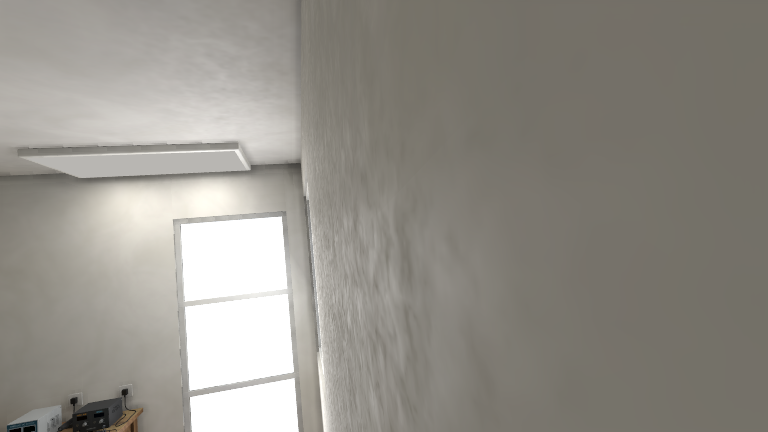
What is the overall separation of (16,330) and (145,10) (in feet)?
8.84

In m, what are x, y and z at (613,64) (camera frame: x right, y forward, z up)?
(0.046, 0.072, 0.031)

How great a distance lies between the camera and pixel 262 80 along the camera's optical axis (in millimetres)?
1563

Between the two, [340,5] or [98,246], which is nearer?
[340,5]

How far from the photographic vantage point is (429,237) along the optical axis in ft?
0.60

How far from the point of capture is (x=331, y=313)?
35.53 inches

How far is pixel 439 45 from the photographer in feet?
0.50

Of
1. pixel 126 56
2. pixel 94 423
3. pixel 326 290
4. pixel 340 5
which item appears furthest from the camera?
pixel 94 423

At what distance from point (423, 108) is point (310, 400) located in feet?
10.30

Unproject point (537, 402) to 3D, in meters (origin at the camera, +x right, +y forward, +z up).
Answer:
(0.045, 0.105, -0.055)

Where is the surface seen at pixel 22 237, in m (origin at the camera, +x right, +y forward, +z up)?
(-2.565, 2.531, -0.153)

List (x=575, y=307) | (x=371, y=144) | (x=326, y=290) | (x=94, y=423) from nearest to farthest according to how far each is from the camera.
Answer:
(x=575, y=307) → (x=371, y=144) → (x=326, y=290) → (x=94, y=423)

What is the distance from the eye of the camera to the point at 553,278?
0.310ft

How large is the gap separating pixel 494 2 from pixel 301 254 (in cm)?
295.8

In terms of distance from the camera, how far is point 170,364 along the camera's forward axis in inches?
104.57

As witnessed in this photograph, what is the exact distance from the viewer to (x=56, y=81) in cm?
140.5

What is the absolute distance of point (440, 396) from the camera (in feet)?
0.60

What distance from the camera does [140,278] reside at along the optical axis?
2.67m

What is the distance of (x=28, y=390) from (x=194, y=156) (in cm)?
198.2

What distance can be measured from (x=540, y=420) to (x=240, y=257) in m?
3.05

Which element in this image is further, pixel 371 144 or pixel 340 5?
pixel 340 5

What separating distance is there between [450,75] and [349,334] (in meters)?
0.49

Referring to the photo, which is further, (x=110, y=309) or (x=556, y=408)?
(x=110, y=309)
